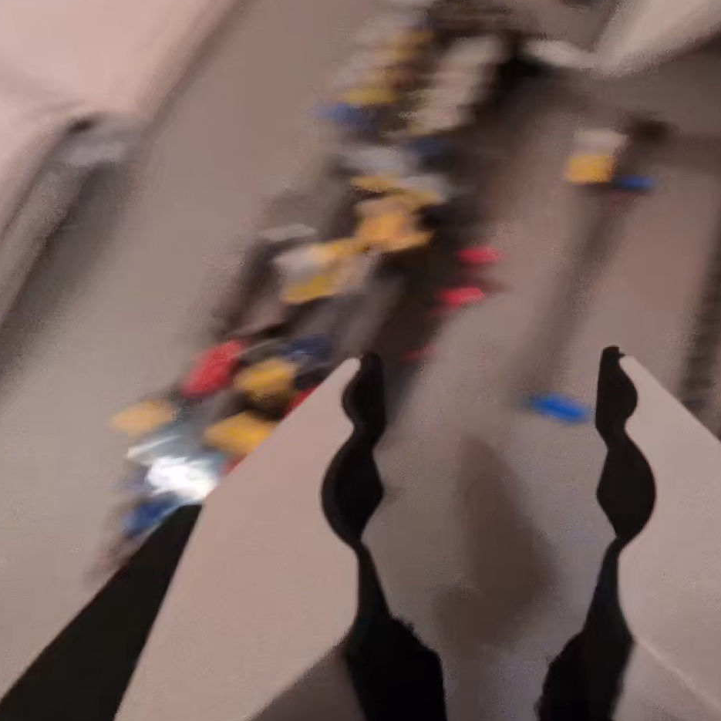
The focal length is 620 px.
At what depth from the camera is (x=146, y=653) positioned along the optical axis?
74 mm

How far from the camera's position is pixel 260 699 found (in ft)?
0.216

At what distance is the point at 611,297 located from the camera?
0.201m

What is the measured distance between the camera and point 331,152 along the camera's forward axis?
22.7cm

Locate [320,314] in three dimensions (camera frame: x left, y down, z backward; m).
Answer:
(0.009, -0.013, -0.202)

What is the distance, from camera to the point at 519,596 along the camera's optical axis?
17.3 cm

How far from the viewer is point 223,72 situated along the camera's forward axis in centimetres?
24.2

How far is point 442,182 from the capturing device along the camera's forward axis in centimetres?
20.4

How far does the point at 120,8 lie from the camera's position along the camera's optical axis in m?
0.248

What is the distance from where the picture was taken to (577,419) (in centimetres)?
18.5
